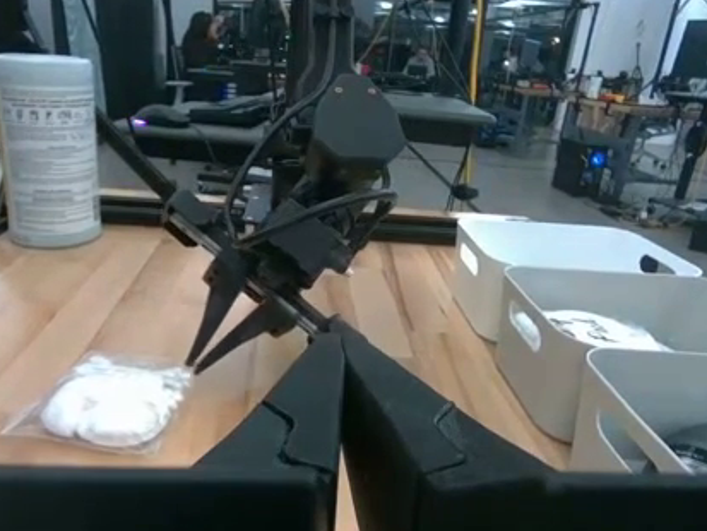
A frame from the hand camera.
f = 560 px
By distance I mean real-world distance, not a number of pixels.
Euclidean distance the spot at (574, 7) to the spot at (36, 136): 497 cm
3D dist the spot at (317, 458) to the spot at (12, 33): 75 cm
camera-to-spot at (603, 391) distance: 33 cm
the spot at (124, 352) depth from viewpoint: 42 cm
lens-to-spot at (36, 136) distance: 56 cm
